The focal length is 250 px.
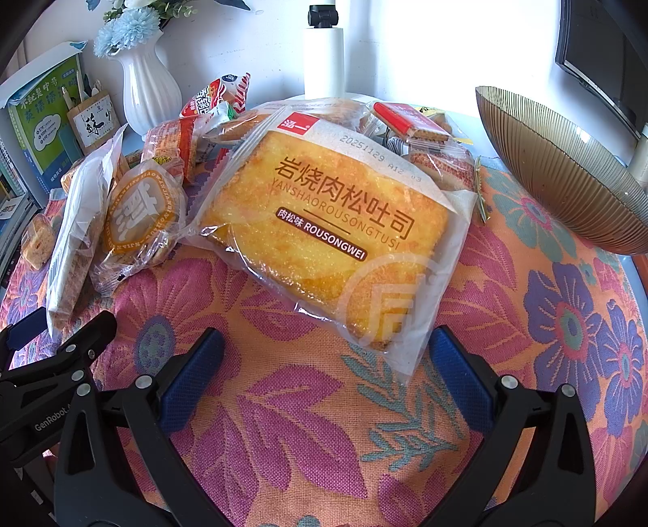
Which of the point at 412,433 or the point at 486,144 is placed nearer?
the point at 412,433

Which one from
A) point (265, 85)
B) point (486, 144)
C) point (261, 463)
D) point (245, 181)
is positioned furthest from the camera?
point (265, 85)

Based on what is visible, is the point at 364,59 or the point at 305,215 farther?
the point at 364,59

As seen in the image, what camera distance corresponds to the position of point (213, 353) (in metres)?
0.097

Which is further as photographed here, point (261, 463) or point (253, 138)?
point (253, 138)

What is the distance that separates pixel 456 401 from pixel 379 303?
0.053 m

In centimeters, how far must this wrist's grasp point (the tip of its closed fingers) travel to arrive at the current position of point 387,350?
4.1

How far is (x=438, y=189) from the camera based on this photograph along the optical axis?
0.109 meters

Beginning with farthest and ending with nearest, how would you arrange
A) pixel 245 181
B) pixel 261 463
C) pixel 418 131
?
pixel 418 131
pixel 245 181
pixel 261 463

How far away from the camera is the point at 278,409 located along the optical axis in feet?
0.303

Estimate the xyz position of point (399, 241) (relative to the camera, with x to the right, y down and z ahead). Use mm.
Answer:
(32, -8, 103)

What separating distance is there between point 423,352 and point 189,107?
337 mm

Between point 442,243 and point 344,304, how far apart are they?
0.053 m

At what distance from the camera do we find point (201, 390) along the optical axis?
0.272 feet

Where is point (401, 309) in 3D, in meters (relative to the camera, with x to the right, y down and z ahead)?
(0.032, 0.020, 0.098)

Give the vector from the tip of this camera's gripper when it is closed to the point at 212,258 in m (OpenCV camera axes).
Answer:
(-0.067, -0.038, 0.011)

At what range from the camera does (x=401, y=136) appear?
0.139 meters

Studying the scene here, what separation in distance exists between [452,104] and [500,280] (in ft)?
1.084

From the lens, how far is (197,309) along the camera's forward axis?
12.1 cm

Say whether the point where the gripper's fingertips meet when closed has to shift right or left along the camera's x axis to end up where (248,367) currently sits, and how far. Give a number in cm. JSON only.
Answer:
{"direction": "left", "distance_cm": 3.5}

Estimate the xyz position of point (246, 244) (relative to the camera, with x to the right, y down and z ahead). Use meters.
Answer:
(-0.034, -0.007, 0.107)

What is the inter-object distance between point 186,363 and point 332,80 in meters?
0.305

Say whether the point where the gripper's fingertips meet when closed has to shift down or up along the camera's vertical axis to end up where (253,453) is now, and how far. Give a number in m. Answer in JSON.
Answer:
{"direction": "down", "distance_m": 0.045}

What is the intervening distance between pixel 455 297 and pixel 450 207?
0.160 ft

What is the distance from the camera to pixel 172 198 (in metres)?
0.128

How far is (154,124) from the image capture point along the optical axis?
0.262m

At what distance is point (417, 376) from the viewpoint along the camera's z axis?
0.325ft
